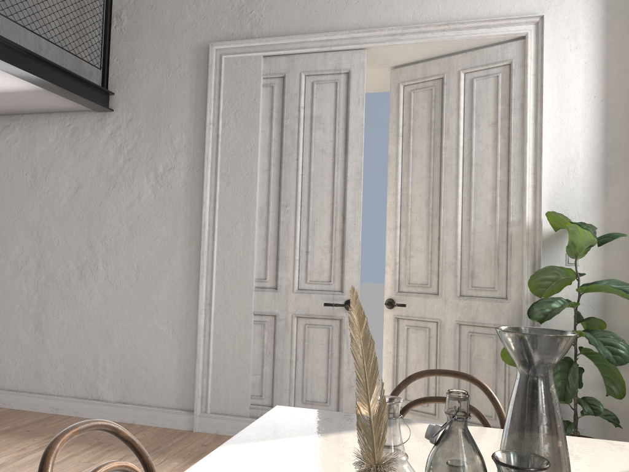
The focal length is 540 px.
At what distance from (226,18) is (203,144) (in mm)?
979

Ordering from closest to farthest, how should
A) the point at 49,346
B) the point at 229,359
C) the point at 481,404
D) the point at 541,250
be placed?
1. the point at 541,250
2. the point at 481,404
3. the point at 229,359
4. the point at 49,346

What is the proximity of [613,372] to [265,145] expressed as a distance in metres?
2.71

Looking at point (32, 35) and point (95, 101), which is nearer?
point (95, 101)

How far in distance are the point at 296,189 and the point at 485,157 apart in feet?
4.42

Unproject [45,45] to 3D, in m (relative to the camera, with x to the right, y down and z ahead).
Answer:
(-2.28, -1.66, 4.63)

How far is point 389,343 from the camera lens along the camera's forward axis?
4112mm

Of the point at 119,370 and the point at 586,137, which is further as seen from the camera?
the point at 119,370

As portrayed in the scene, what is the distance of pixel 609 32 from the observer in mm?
3461

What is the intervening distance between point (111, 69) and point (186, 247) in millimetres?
1623

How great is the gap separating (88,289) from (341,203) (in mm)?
2163

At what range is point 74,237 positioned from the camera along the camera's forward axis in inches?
175

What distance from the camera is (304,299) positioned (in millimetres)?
3918

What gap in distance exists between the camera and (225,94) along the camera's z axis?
163 inches

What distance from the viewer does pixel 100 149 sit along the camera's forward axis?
442 centimetres

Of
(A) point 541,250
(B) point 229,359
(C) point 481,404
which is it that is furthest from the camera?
(B) point 229,359

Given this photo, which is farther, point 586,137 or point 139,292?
point 139,292

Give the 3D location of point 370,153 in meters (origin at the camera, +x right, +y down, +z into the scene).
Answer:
(4.50, -7.06, 44.06)

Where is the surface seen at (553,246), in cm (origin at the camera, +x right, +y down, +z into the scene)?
(152, 3, 348)

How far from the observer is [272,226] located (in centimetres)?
403

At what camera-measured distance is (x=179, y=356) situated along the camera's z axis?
414cm

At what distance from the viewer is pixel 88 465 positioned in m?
3.30

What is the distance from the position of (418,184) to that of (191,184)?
5.64 ft
